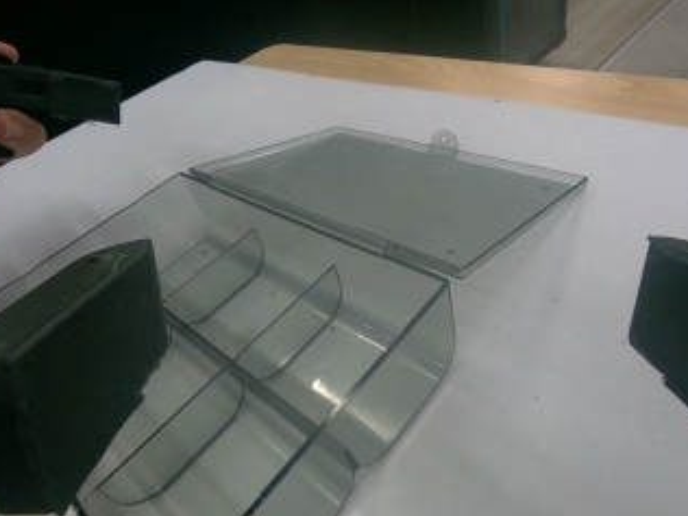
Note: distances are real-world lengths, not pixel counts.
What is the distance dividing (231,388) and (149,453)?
3.9 centimetres

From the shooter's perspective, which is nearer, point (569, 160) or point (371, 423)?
point (371, 423)

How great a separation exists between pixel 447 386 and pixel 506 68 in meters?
0.336

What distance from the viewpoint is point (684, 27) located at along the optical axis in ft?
5.579

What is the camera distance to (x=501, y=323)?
0.640 feet

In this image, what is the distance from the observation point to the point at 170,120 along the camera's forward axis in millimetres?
459

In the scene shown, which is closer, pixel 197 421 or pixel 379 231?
pixel 197 421

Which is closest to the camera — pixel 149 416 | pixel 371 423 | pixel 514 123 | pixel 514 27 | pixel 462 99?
pixel 371 423

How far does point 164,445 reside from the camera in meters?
0.192

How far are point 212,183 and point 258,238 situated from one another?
1.48 inches

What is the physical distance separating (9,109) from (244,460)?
0.214m

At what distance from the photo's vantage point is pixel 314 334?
21.6 cm

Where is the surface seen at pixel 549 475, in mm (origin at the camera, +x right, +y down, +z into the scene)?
(66, 69, 148)

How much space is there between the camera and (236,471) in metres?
0.176

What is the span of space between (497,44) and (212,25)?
0.901 metres

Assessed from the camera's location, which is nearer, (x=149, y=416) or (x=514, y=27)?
(x=149, y=416)

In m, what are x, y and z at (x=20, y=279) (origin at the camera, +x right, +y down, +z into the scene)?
(-0.154, 0.010, 0.231)

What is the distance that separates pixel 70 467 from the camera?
0.063 m

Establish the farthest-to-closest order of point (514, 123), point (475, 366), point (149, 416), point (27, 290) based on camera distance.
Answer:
1. point (514, 123)
2. point (27, 290)
3. point (149, 416)
4. point (475, 366)

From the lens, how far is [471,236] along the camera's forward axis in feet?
0.779

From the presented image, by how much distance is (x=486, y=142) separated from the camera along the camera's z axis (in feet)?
0.977

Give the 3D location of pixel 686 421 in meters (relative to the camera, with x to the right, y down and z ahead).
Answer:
(0.112, 0.053, 0.149)

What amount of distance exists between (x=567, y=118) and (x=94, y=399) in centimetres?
30.9
